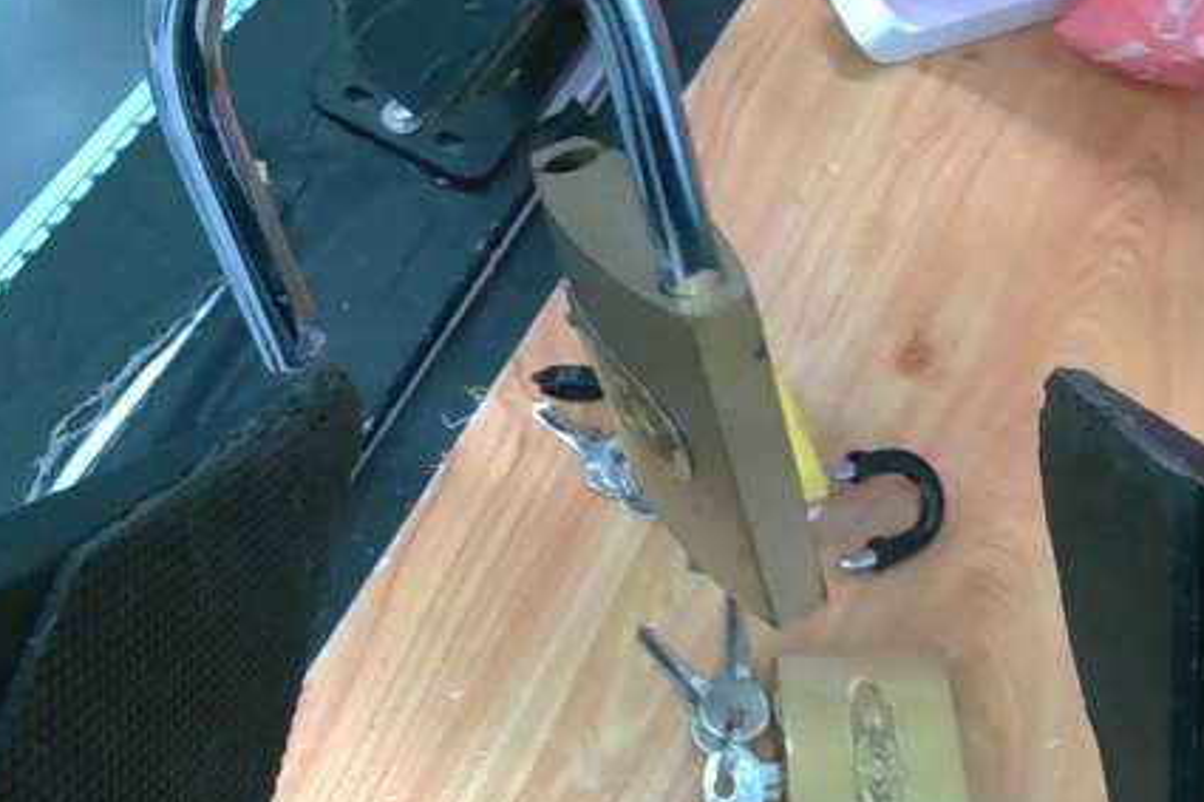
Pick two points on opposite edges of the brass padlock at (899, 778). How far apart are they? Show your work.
True size ≈ 5.2 cm
Edge pixels: (782, 789), (965, 773)
Size in the image = √((965 − 782)² + (789 − 773)²) = 184 px
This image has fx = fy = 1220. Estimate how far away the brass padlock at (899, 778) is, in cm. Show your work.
Depth = focal length × true size / size in the image = 1220 × 5.2 / 184 = 34.5 cm
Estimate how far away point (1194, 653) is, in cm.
9.8
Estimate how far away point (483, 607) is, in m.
0.348
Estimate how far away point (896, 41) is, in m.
0.445
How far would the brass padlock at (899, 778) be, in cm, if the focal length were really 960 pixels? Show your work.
Depth = focal length × true size / size in the image = 960 × 5.2 / 184 = 27.1 cm
